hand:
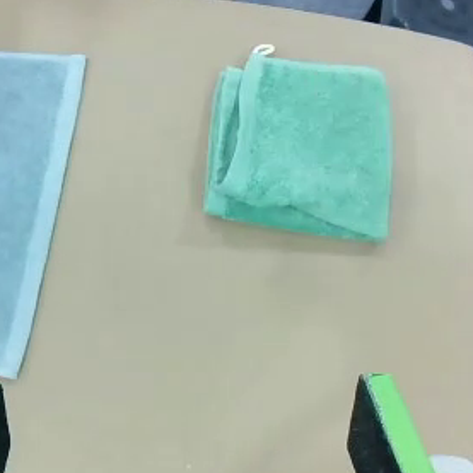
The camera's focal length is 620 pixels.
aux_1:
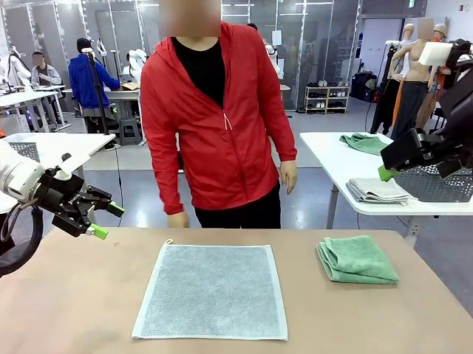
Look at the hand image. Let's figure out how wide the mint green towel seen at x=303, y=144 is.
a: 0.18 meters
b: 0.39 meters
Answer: a
